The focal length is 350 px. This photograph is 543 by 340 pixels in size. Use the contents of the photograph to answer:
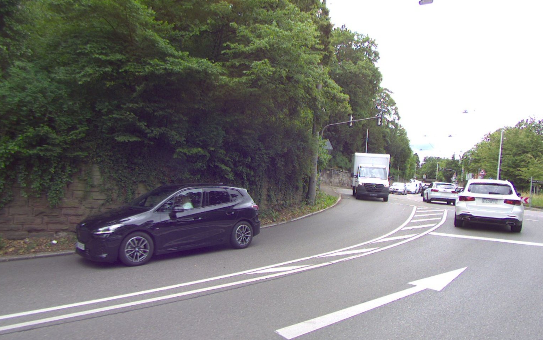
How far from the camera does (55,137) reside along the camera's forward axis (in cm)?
776

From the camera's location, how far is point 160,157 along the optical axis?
1021cm

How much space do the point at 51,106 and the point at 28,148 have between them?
1.08 metres

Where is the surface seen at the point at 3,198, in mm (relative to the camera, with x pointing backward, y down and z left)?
(-7698, 637, 6265)

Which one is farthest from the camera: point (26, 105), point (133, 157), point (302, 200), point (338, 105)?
point (302, 200)

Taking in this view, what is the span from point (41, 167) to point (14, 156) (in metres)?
0.61

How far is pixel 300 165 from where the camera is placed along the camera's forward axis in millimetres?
15282

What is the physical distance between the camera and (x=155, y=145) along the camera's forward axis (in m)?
10.1

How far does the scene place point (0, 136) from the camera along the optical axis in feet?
24.5

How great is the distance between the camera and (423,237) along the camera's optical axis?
9.79 metres

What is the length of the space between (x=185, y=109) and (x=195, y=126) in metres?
1.13

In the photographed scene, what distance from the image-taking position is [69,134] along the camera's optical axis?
7984 mm

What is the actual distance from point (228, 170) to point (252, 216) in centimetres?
366

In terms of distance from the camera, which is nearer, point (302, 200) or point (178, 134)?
point (178, 134)

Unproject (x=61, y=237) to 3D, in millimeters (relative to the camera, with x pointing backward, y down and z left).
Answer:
(-8191, 1578, 5168)

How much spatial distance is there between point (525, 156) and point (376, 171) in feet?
112

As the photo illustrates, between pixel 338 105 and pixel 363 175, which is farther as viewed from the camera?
pixel 363 175

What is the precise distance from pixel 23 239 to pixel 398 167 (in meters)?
79.4

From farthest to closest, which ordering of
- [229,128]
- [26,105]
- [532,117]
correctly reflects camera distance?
1. [532,117]
2. [229,128]
3. [26,105]

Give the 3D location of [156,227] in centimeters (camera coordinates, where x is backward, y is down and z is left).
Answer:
(-693, 112, 235)

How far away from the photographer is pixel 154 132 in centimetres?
910

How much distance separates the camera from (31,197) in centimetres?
805

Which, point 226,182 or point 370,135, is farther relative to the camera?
point 370,135
